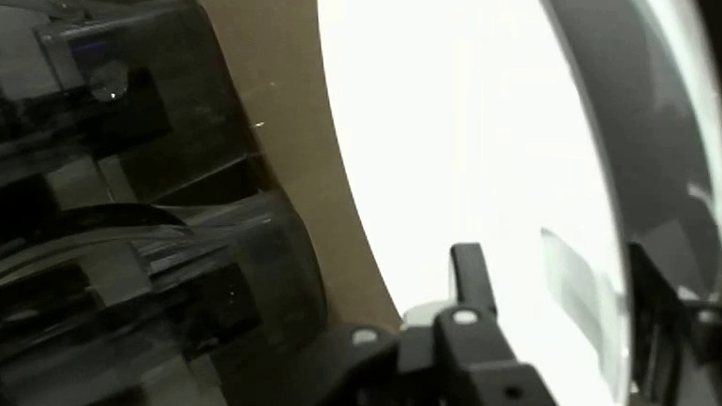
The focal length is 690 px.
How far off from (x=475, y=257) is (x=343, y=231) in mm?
341

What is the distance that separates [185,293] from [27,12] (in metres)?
0.239

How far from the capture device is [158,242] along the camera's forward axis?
21.45 inches

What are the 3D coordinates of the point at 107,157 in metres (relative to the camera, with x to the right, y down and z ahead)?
(-0.210, -0.037, 0.600)

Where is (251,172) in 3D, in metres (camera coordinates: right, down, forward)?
(-0.101, -0.028, 0.660)

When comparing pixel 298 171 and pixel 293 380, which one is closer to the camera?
pixel 293 380

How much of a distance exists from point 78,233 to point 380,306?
227mm

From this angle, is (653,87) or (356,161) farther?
(356,161)

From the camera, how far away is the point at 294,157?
529 mm

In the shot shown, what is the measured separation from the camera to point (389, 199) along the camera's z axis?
0.881ft

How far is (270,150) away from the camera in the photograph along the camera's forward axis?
0.580 meters

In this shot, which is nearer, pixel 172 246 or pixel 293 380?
pixel 293 380

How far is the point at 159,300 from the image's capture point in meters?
0.550

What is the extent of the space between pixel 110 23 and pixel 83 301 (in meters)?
0.216

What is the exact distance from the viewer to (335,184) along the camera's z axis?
18.65 inches

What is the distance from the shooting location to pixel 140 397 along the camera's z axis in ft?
1.870

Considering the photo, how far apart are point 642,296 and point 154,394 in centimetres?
51.4

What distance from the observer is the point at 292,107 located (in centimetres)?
48.9

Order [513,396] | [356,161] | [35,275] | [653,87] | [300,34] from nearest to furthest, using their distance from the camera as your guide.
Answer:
[513,396]
[653,87]
[356,161]
[300,34]
[35,275]

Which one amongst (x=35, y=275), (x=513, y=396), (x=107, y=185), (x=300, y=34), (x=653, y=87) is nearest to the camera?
(x=513, y=396)

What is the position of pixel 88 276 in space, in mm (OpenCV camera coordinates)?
(-199, 54, 526)

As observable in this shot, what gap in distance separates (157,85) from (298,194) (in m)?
0.151

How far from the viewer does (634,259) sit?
0.479 ft
